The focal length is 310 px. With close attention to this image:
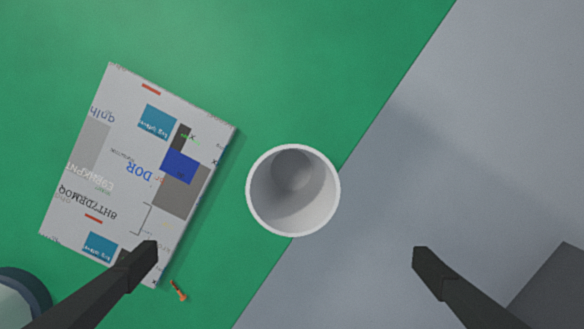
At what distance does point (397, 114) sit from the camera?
1.240 metres

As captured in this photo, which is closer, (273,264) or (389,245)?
(273,264)

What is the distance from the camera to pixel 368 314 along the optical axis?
4.535ft

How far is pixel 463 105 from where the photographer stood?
123.9cm

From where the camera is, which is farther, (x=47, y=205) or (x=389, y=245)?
(x=389, y=245)

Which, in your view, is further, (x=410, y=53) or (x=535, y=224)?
(x=535, y=224)

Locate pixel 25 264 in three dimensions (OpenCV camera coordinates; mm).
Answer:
(-296, 111, 328)

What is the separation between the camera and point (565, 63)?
1.220 meters

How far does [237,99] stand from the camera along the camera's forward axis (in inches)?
11.95

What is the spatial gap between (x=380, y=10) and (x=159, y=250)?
0.325m

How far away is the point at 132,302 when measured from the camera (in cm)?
33.8

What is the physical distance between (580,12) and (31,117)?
5.565ft

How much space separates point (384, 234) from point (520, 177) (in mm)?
596

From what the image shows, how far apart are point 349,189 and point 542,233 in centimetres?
84.1

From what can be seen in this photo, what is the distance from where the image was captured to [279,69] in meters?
0.300

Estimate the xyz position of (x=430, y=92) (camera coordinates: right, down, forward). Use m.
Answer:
(0.546, -0.284, 1.228)

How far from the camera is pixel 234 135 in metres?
0.309
